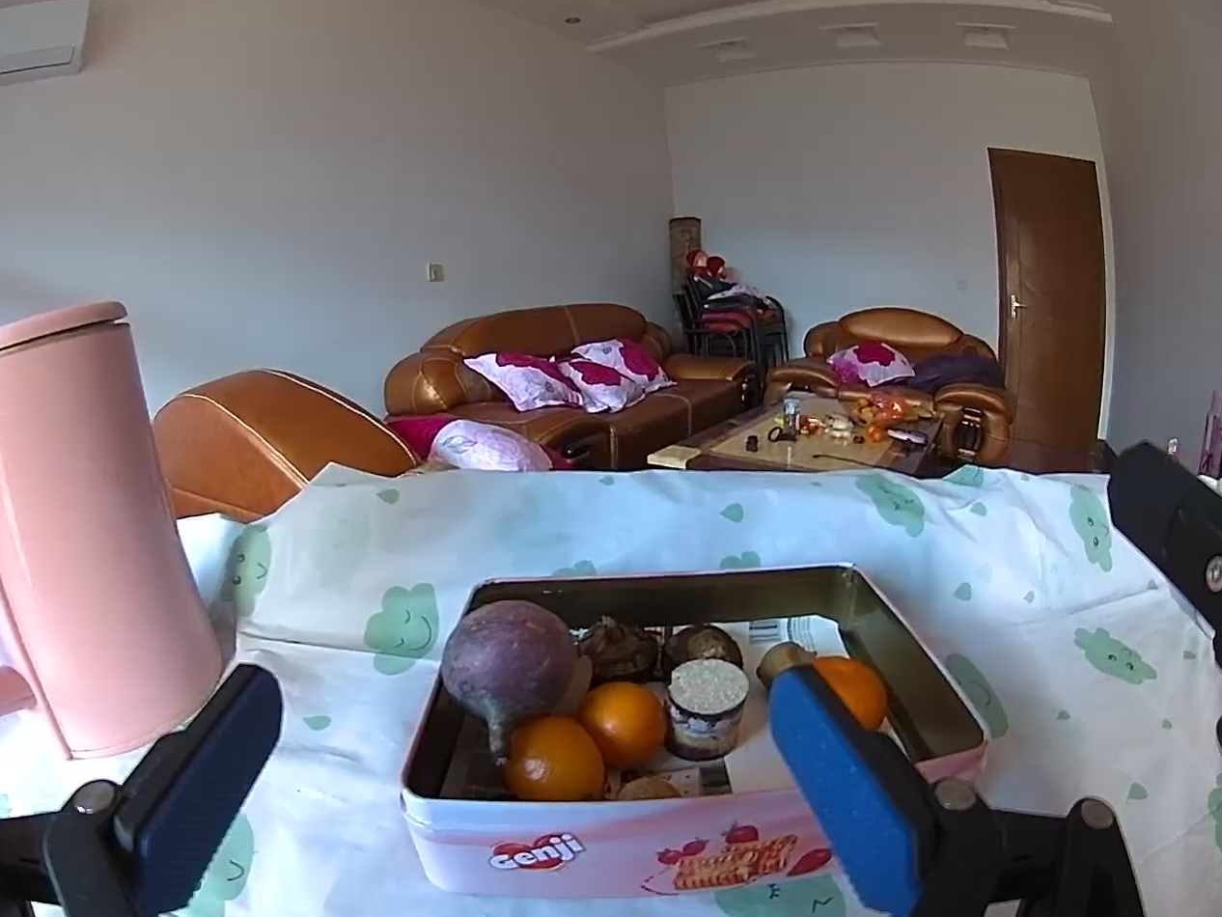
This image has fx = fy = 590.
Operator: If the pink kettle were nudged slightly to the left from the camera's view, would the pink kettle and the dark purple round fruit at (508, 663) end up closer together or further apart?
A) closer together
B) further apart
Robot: B)
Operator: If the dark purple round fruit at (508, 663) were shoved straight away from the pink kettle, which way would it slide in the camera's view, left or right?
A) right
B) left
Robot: A)
